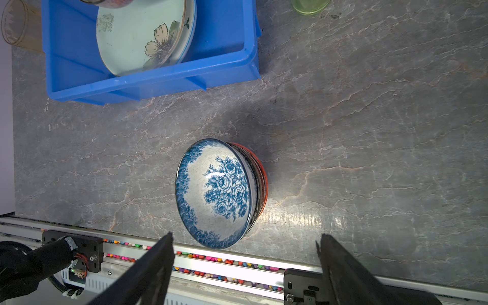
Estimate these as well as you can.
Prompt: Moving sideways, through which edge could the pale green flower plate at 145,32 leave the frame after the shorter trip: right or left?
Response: left

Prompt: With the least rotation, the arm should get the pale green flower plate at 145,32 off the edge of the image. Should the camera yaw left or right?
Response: right

